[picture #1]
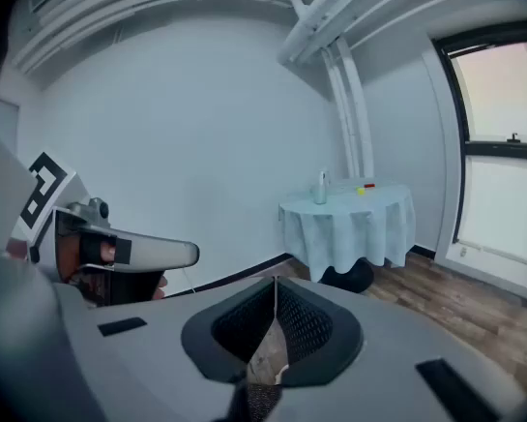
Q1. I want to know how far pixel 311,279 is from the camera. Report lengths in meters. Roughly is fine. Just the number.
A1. 0.70

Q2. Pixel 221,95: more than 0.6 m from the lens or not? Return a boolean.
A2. true

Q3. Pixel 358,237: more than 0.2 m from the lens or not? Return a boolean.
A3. true

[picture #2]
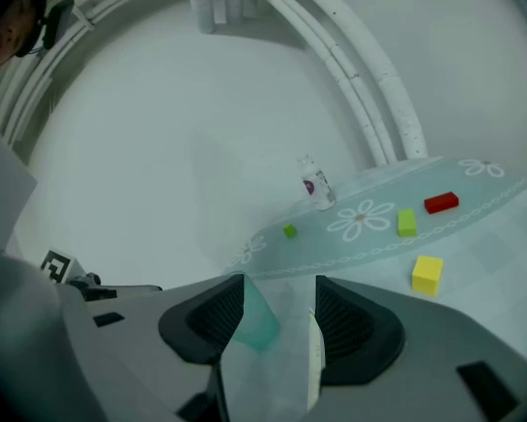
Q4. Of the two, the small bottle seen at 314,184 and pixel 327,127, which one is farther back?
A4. pixel 327,127

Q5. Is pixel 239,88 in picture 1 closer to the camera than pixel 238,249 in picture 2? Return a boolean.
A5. false

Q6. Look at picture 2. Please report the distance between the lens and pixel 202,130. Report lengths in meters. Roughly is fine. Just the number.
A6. 0.70

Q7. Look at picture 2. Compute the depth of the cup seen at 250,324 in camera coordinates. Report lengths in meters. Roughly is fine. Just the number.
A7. 0.15

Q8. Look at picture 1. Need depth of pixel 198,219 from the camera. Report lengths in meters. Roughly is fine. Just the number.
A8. 1.14

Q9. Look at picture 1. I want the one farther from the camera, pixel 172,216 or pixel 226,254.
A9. pixel 226,254

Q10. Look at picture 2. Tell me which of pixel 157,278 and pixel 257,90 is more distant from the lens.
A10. pixel 157,278

